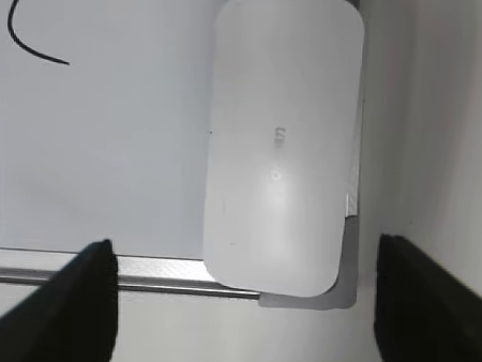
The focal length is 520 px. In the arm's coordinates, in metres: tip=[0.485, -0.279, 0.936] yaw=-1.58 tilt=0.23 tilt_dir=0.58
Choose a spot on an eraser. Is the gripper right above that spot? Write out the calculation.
Eraser: pixel (281, 140)
Where the gripper would land: (272, 159)
Offset right in the picture ≈ 0.004 m
Offset up in the picture ≈ 0.009 m
Picture right, in the arm's axes = (cos(yaw), sin(yaw)) = (cos(-1.58), sin(-1.58)) = (-0.009, -1.000)
Picture up, in the arm's axes = (-sin(yaw), cos(yaw)) = (1.000, -0.009)
Move = offset right * picture right + offset up * picture up = 0.004 * (-0.009, -1.000) + 0.009 * (1.000, -0.009) = (0.009, -0.004) m
Target = tip + move = (0.485, -0.279) + (0.009, -0.004) = (0.494, -0.283) m
Distance to move = sqrt(0.009^2 + (-0.004)^2) = 0.010 m
Lined up (within 0.02 m)? 0.010 < 0.02, so yes
